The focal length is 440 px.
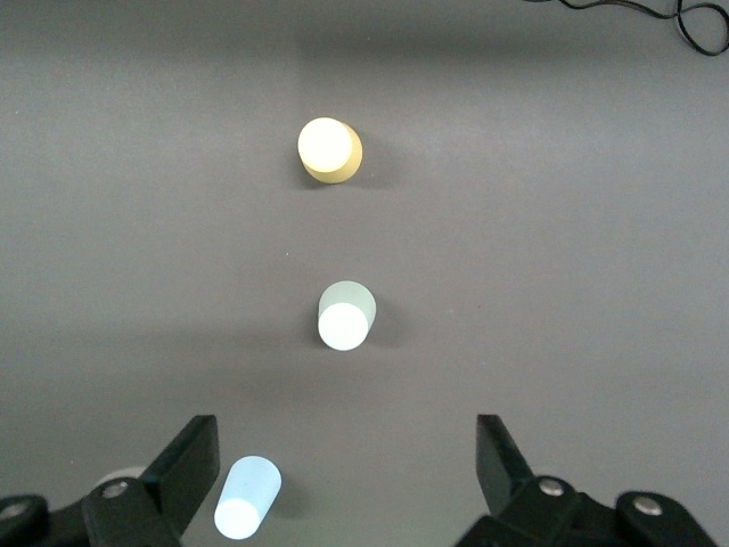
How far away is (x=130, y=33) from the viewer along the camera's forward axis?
1.738ft

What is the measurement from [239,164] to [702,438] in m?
0.727

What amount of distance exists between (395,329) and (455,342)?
0.081m

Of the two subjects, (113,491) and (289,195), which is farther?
(289,195)

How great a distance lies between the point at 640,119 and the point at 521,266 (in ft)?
0.751

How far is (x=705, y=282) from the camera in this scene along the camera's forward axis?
569 mm

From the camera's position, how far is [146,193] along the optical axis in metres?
0.562

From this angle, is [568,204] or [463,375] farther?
[463,375]

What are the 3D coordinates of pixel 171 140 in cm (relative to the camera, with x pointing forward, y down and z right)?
(55.0, -16.9, -24.6)

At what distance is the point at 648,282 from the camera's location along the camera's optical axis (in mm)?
571

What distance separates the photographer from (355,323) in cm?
49.4

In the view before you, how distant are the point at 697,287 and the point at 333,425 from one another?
51.8 cm

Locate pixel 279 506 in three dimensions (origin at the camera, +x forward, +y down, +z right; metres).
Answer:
(0.635, 0.335, -0.128)

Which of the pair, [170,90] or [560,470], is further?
[560,470]

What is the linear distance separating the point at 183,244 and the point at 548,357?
0.505m

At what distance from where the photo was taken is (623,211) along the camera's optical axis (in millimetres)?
556

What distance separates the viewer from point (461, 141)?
0.545 m

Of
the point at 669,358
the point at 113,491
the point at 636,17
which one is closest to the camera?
the point at 113,491

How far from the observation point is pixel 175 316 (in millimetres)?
588

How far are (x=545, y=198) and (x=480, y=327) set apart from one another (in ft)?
0.605

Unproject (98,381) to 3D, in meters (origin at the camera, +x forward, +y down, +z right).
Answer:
(0.606, 0.147, -0.373)

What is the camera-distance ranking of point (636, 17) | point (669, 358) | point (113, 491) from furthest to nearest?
point (669, 358) > point (636, 17) > point (113, 491)

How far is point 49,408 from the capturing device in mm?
614
